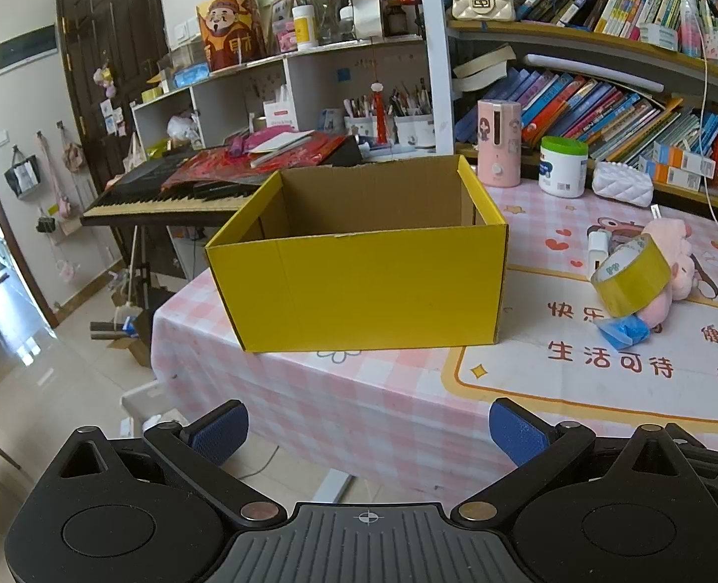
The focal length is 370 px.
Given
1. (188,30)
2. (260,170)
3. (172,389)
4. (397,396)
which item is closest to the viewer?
(397,396)

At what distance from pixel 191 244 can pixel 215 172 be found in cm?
73.6

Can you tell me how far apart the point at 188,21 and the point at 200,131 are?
58.7 centimetres

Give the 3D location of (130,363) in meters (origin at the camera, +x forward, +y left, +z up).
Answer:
(1.512, 1.093, -0.325)

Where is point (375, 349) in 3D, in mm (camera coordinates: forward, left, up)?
(336, -15, -52)

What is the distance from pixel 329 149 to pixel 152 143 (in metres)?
0.956

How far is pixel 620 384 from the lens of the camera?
25.8 cm

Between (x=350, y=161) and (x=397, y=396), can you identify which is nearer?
(x=397, y=396)

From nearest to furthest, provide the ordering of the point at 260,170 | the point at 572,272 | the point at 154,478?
1. the point at 154,478
2. the point at 572,272
3. the point at 260,170

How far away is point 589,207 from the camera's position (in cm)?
56.1

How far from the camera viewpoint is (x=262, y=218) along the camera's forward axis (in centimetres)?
40.2

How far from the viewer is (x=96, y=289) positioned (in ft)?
7.123

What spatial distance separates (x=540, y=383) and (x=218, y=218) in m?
0.670

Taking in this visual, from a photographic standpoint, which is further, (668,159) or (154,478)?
(668,159)

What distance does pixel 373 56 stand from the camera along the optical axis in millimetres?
959

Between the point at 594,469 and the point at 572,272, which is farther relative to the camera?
the point at 572,272

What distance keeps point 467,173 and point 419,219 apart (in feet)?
0.355

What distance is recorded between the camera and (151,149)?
1.225 meters

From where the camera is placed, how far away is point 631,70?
21.32 inches

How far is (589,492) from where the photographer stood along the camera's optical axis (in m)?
0.056

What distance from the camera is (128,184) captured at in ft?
3.478

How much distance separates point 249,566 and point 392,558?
22mm

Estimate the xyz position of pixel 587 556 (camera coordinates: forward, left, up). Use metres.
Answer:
(0.039, -0.036, -0.042)
